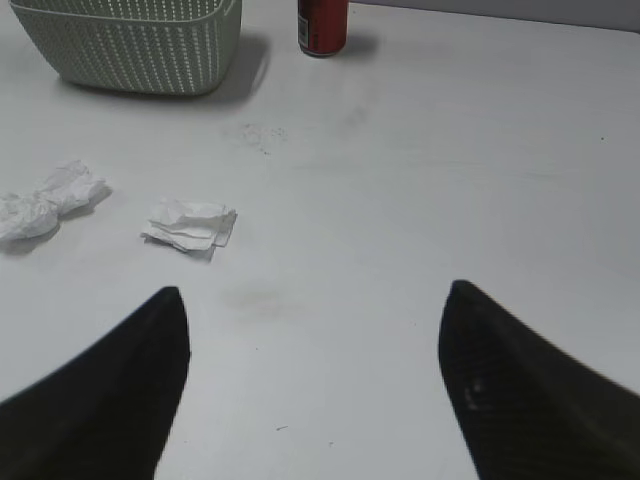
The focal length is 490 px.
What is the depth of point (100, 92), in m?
0.419
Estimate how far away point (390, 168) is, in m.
0.365
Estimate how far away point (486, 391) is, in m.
0.096
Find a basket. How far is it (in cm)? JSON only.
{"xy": [131, 45], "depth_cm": 36.9}
